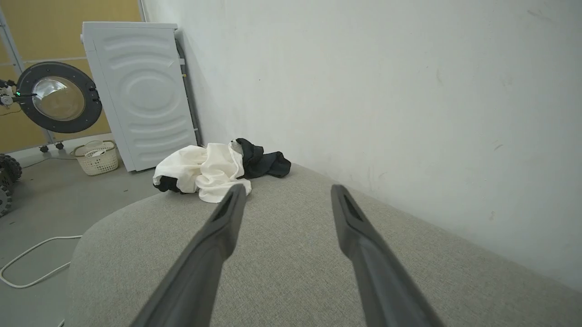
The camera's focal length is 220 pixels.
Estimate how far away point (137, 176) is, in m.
1.516
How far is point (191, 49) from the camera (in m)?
1.365
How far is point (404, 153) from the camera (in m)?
0.505
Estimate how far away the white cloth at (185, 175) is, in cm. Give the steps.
True size ≈ 19.1 cm
Edges: (153, 179), (243, 169)
Apparent size = √((243 − 153)² + (179 − 169)²) = 91 px
Depth = focal length × true size / apparent size = 220 × 19.1 / 91 = 46.2 cm
